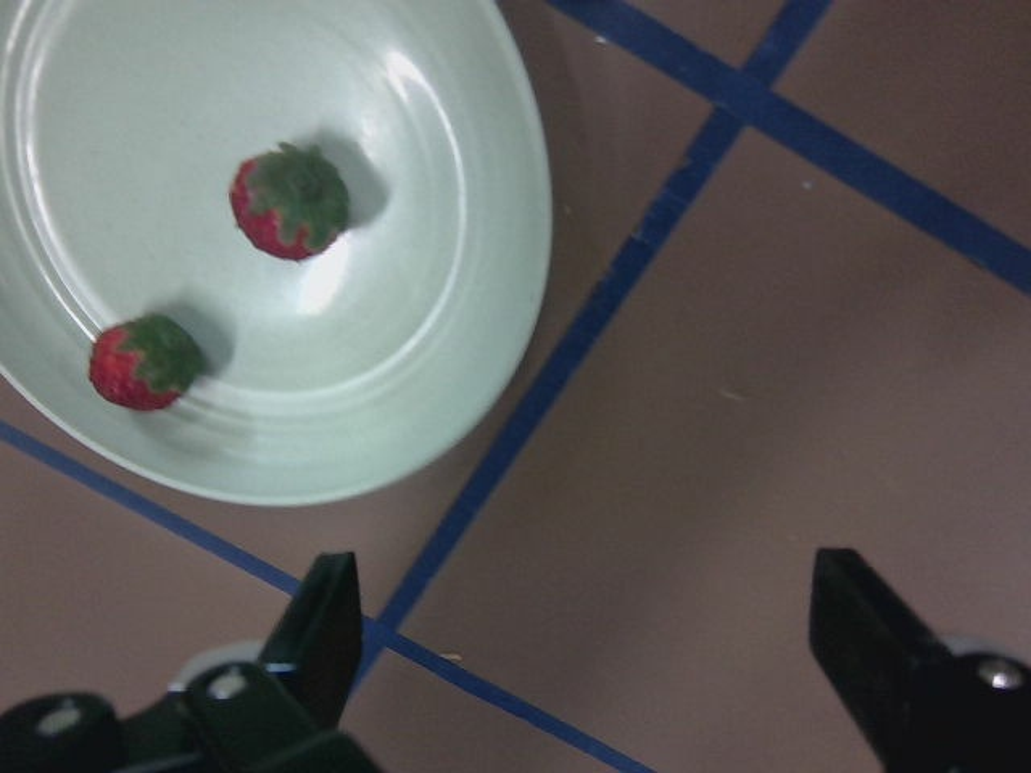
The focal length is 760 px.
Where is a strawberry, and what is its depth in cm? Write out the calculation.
Pixel: (287, 194)
Edges: (267, 154), (314, 253)
Size in the image = √((314 - 267)² + (253 - 154)²) = 110 px
True size ≈ 2.9 cm
Distance = focal length · true size / size in the image = 760 · 2.9 / 110 = 20.0 cm
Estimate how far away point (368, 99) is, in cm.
20.9
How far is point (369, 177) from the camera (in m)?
0.218
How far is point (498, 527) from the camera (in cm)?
27.0
